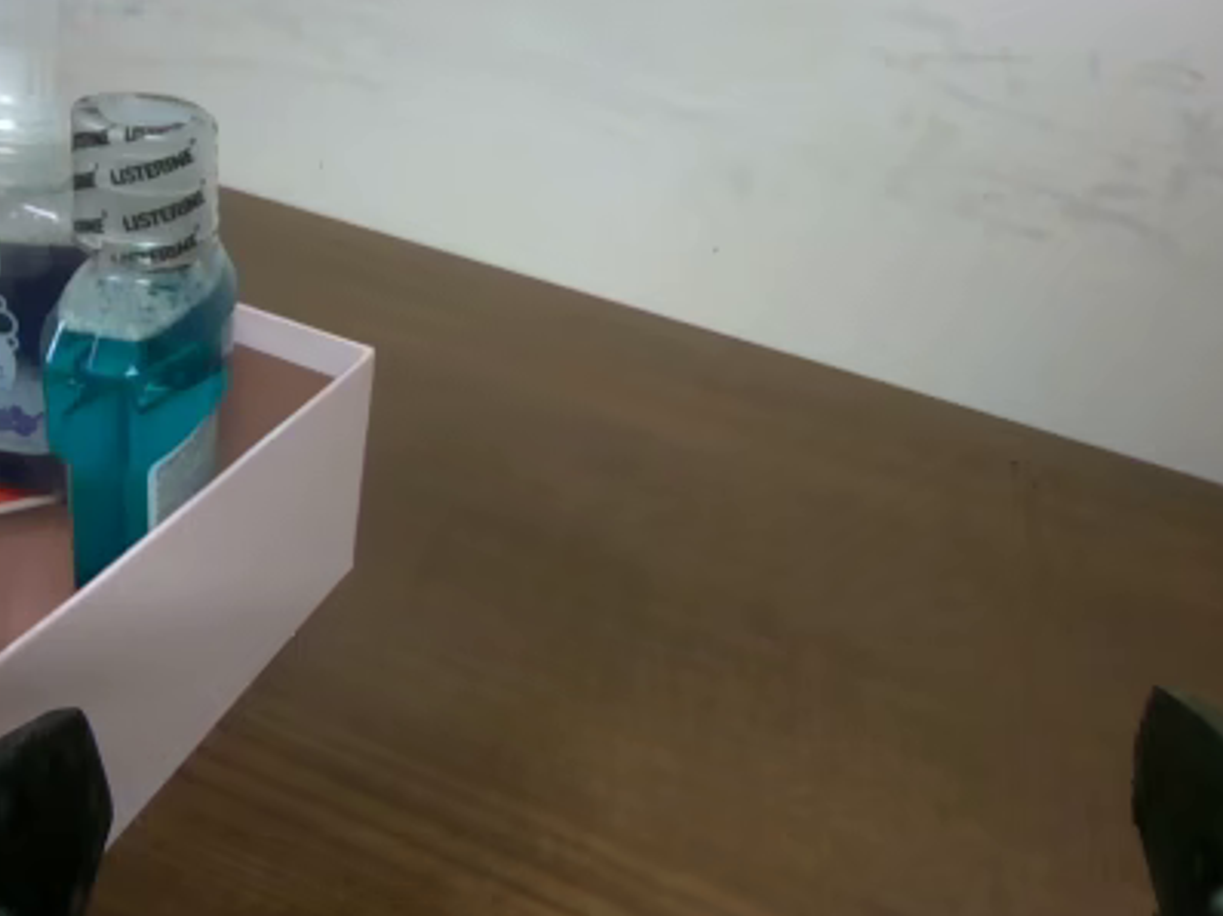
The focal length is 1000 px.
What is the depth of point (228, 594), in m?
0.276
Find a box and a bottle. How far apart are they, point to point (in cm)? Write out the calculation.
Box: at (142, 650), depth ~ 24.0 cm
Bottle: at (142, 324), depth ~ 23.1 cm
Difference in the image plane ~ 7.8 cm
Depth difference = 24.0 - 23.1 = 0.9 cm
Total distance = sqrt(difference in the image plane**2 + depth difference**2) = sqrt(7.8**2 + 0.9**2) = 7.9 cm
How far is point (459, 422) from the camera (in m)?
0.475
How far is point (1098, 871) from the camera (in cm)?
31.7
